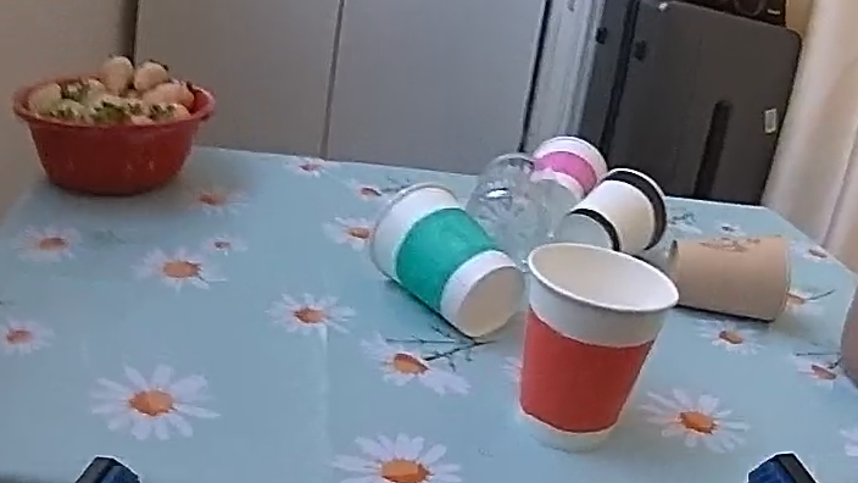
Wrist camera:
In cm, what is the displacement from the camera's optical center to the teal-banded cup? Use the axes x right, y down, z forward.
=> (-1.3, -0.6, 48.3)
